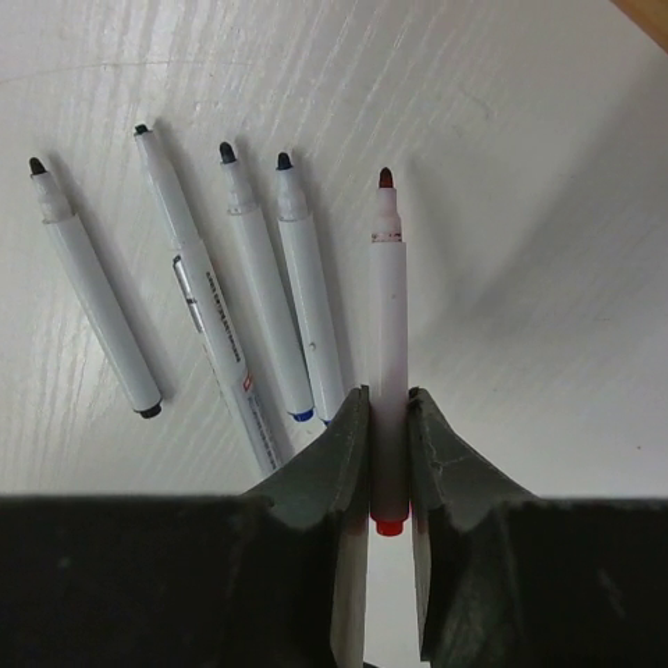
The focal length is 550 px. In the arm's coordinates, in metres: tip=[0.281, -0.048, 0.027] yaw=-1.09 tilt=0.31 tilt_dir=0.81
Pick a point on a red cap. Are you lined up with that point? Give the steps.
Red cap: pixel (390, 529)
Spot straight below the gripper: (391, 397)
Offset right in the picture ≈ 0.003 m
Offset up in the picture ≈ -0.011 m
Picture right, in the arm's axes = (cos(yaw), sin(yaw)) = (cos(-1.09), sin(-1.09)) = (0.462, -0.887)
Picture up, in the arm's axes = (-sin(yaw), cos(yaw)) = (0.887, 0.462)
Move = offset right × picture right + offset up × picture up = 0.003 × (0.462, -0.887) + (-0.011) × (0.887, 0.462) = (-0.008, -0.008) m
Goal = tip + move = (0.281, -0.048) + (-0.008, -0.008) = (0.273, -0.056) m
Length of the move = √((-0.008)² + (-0.008)²) = 0.011 m
Lined up (within 0.02 m)? 0.011 < 0.02, so yes
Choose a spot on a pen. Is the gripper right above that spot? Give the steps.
Pen: pixel (61, 223)
Spot straight below the gripper: (391, 397)
Offset right in the picture ≈ -0.090 m
Offset up in the picture ≈ 0.041 m
Picture right, in the arm's axes = (cos(yaw), sin(yaw)) = (cos(-1.09), sin(-1.09)) = (0.462, -0.887)
Picture up, in the arm's axes = (-sin(yaw), cos(yaw)) = (0.887, 0.462)
Move = offset right × picture right + offset up × picture up = -0.090 × (0.462, -0.887) + 0.041 × (0.887, 0.462) = (-0.005, 0.099) m
Goal = tip + move = (0.281, -0.048) + (-0.005, 0.099) = (0.276, 0.051) m
Length of the move = √((-0.005)² + 0.099²) = 0.099 m
Lined up (within 0.02 m)? 0.099 ≥ 0.02, so no
